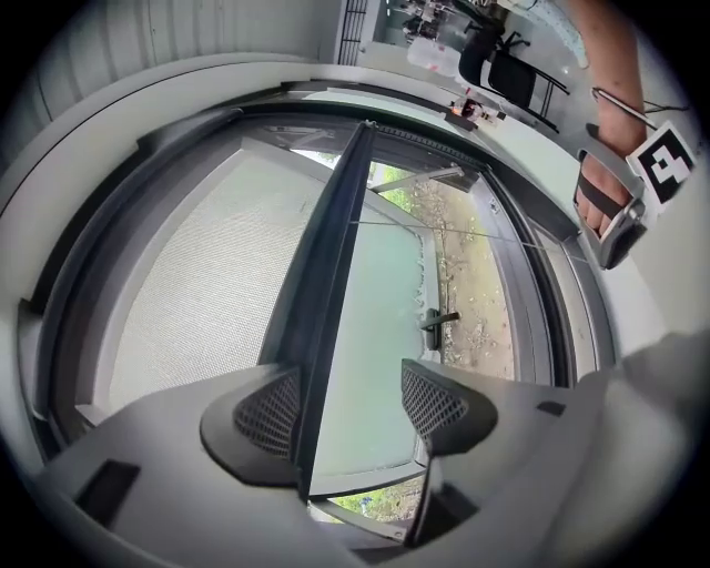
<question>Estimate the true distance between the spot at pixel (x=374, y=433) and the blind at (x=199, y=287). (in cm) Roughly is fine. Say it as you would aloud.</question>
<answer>forty-eight centimetres</answer>
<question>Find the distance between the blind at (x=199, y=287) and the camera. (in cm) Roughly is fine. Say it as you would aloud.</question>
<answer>twenty-five centimetres</answer>
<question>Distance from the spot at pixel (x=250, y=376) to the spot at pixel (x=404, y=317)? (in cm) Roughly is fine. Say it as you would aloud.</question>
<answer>forty-four centimetres</answer>
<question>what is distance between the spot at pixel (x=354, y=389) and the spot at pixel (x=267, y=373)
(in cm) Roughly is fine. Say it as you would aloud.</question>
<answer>thirty-two centimetres</answer>
